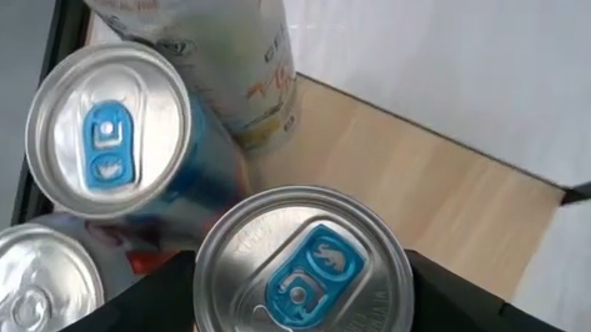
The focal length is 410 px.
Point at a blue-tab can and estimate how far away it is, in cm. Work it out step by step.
Pixel: (138, 166)
Opposite edges: (65, 209), (193, 95)
Apparent span = sqrt((193 - 65)^2 + (209 - 95)^2) = 171 px
Actual span ≈ 4.8 cm
Distance = focal length * actual span / apparent span = 410 * 4.8 / 171 = 11.5 cm
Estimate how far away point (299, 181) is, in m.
0.23
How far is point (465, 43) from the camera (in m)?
0.27
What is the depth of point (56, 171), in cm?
11.8
